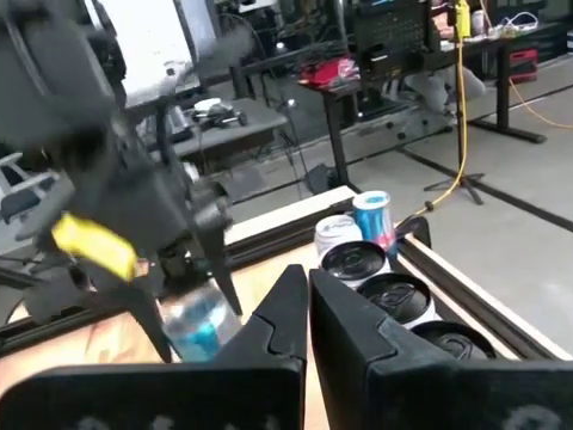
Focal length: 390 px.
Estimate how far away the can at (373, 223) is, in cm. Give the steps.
Physical size: about 4.8 cm
Edges: (358, 226), (391, 221)
Size in the image = sqrt((391 - 358)^2 + (226 - 221)^2) = 33 px
Distance = focal length * physical size / size in the image = 390 * 4.8 / 33 = 56.7 cm
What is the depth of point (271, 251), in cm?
74.3
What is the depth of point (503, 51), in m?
2.89
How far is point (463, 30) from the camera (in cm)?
253.4
